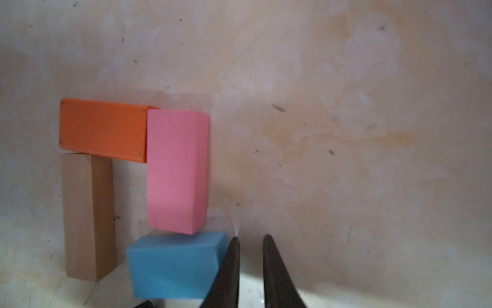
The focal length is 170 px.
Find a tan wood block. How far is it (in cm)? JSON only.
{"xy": [86, 216], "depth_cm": 10.6}
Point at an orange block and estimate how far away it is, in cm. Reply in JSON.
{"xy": [102, 128], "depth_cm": 9.8}
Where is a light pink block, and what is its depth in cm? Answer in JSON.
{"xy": [175, 170], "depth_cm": 9.0}
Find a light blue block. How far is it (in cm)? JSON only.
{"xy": [173, 266], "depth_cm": 9.4}
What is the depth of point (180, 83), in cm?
10.3
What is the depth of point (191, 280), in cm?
9.3
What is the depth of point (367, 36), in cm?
8.3
